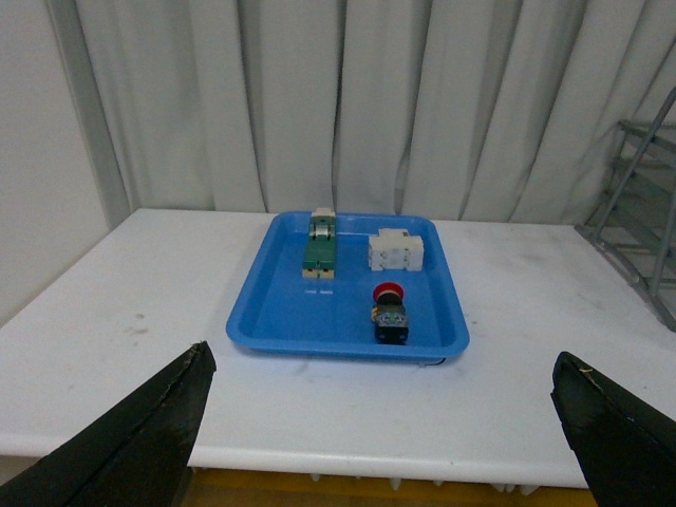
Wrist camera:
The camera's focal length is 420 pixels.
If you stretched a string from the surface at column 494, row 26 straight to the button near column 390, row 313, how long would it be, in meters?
I get 0.425 meters.
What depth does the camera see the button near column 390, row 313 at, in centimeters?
Estimated at 47.2 centimeters.
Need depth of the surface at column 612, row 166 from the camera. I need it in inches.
Maybe 26.3 inches.
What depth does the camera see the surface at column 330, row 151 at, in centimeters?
Maybe 69.0 centimeters.
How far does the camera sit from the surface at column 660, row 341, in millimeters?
It's roughly 496 millimeters from the lens.
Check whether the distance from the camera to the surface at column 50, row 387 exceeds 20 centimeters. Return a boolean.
true
